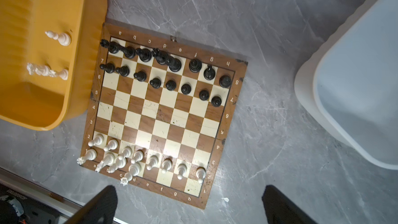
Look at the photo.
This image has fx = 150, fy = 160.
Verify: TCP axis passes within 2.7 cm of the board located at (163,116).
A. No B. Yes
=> A
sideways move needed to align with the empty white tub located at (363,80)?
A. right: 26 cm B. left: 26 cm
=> A
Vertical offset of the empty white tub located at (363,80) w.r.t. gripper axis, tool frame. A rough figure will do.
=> Up: 2 cm.
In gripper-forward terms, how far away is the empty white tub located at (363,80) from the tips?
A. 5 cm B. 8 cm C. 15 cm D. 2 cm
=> C
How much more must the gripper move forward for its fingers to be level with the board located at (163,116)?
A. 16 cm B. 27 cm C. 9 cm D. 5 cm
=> A
